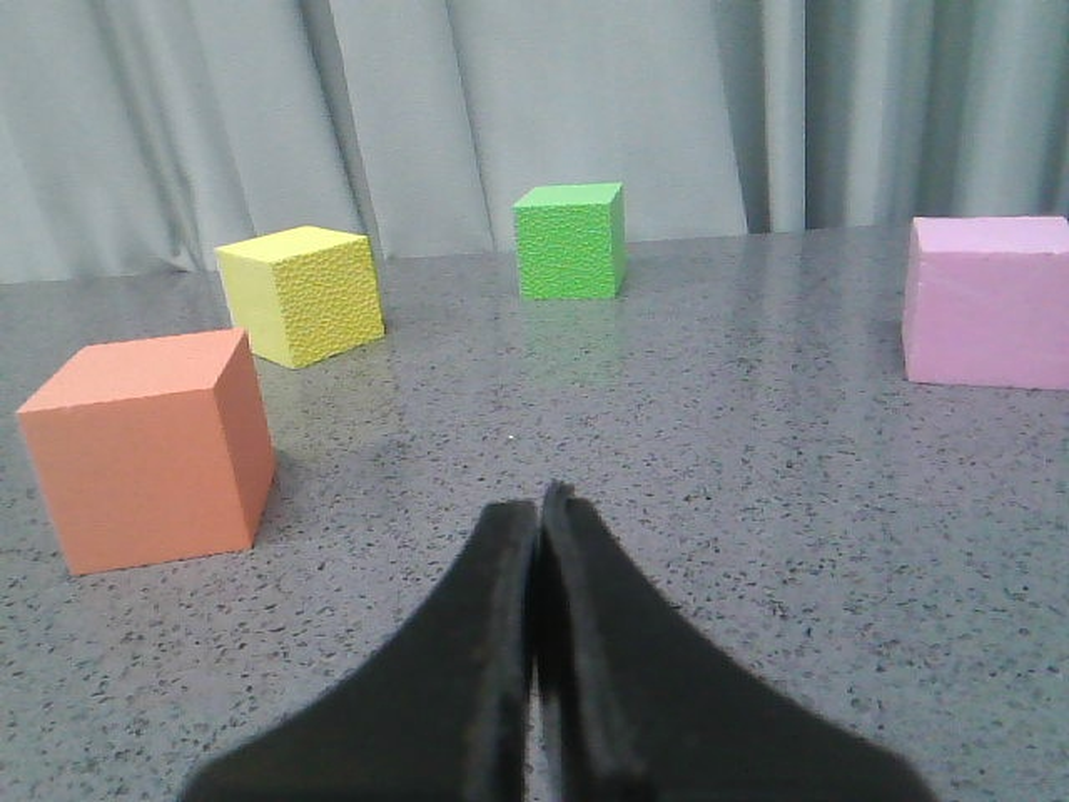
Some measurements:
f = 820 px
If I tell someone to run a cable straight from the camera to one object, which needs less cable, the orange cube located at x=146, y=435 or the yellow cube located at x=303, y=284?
The orange cube.
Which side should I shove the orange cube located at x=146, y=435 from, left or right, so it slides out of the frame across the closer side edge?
Right.
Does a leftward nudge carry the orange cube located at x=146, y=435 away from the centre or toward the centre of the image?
Away from the centre.
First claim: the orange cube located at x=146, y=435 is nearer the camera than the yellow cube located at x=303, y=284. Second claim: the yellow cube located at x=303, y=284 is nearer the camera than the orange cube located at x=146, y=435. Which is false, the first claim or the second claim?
The second claim.
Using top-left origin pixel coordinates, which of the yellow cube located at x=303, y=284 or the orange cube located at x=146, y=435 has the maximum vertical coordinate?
The orange cube.
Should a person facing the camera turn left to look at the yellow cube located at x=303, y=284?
No.
